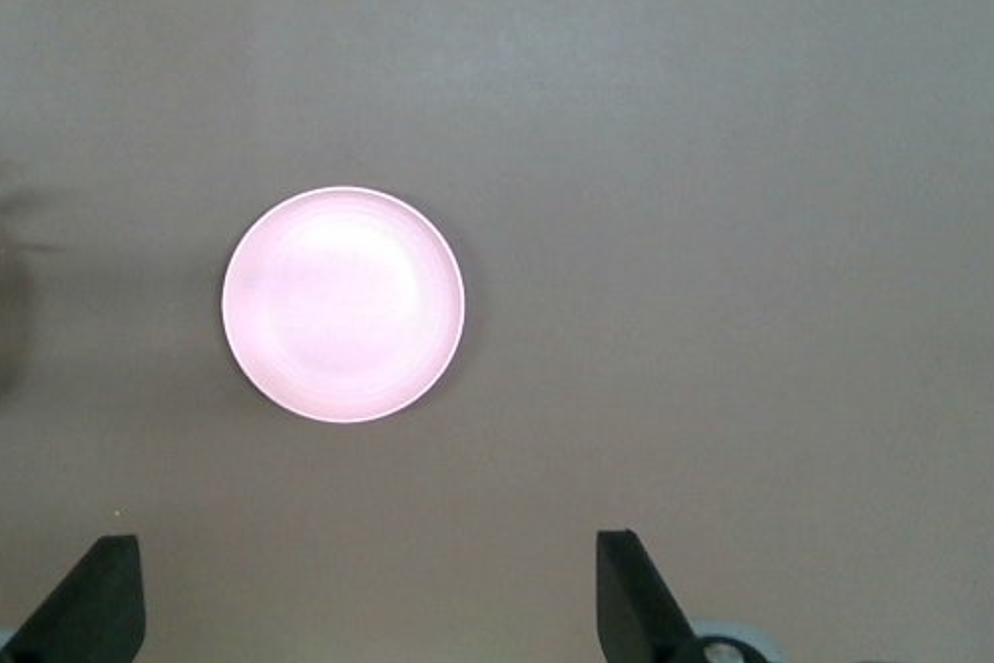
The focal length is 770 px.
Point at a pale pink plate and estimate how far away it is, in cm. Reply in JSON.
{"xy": [343, 295], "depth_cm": 64.6}
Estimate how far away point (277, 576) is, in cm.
68.8
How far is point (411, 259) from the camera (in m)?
0.644
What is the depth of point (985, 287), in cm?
68.2
